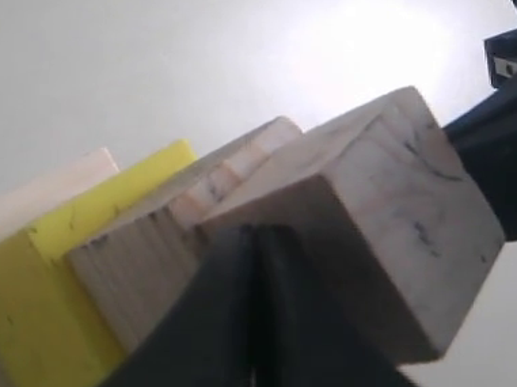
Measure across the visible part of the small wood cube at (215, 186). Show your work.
True size ≈ 6.5 cm
Endpoints: (97, 305), (285, 118)
Size in the image = sqrt((285 - 97)^2 + (305 - 118)^2) = 265 px
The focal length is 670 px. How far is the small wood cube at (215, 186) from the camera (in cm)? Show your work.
Distance from the camera = focal length * true size / size in the image = 670 * 6.5 / 265 = 16.4 cm
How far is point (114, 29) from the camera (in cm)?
39.3
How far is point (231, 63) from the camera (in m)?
0.448
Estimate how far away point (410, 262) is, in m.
0.115
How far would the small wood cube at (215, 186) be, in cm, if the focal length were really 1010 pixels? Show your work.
Distance from the camera = focal length * true size / size in the image = 1010 * 6.5 / 265 = 24.8 cm
